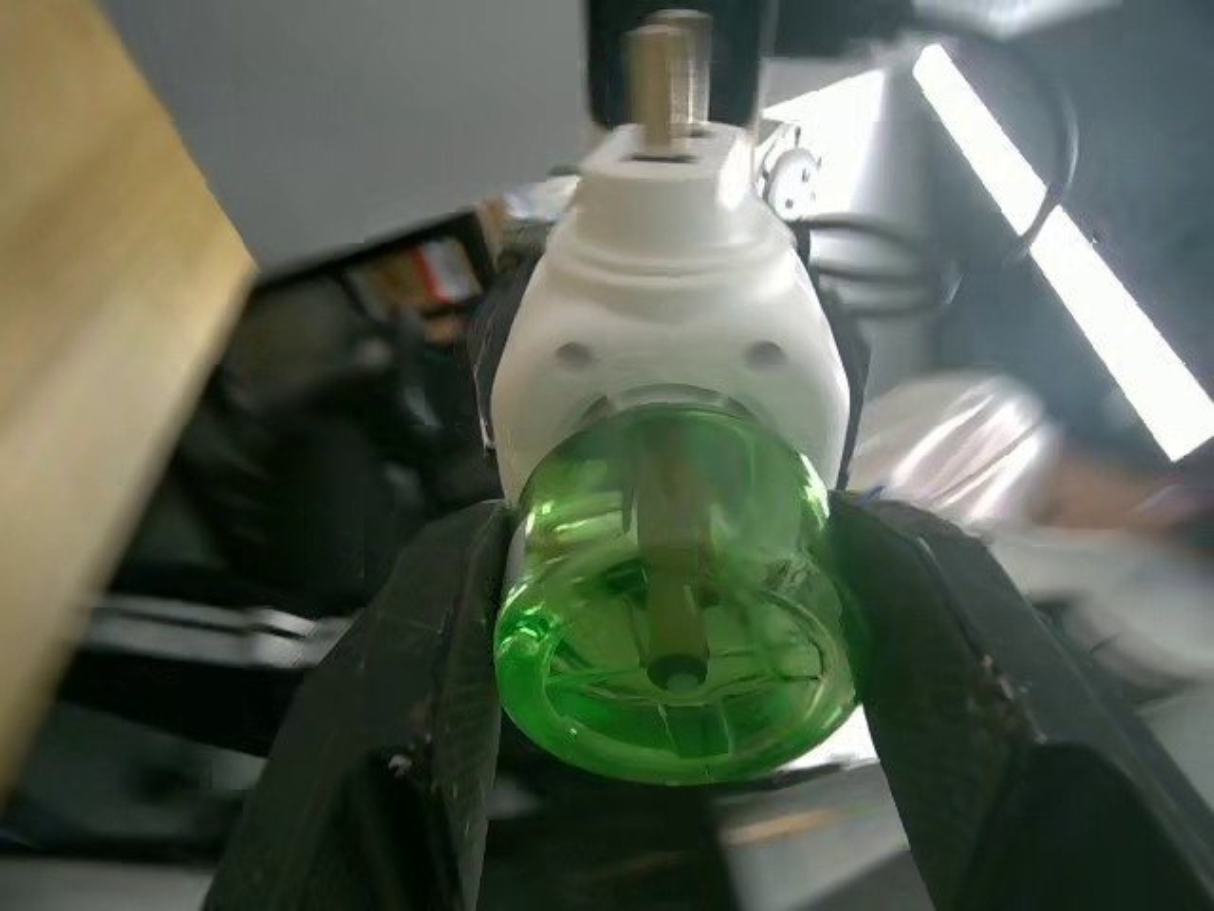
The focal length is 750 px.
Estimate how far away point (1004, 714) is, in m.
0.06
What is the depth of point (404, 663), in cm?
6.6
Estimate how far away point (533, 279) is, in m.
0.11
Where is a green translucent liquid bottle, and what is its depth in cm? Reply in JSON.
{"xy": [680, 644], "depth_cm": 7.8}
